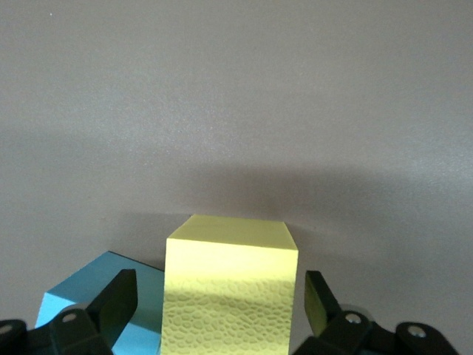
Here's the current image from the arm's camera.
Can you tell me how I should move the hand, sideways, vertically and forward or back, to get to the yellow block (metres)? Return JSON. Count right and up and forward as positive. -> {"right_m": 0.007, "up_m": 0.024, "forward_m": -0.034}
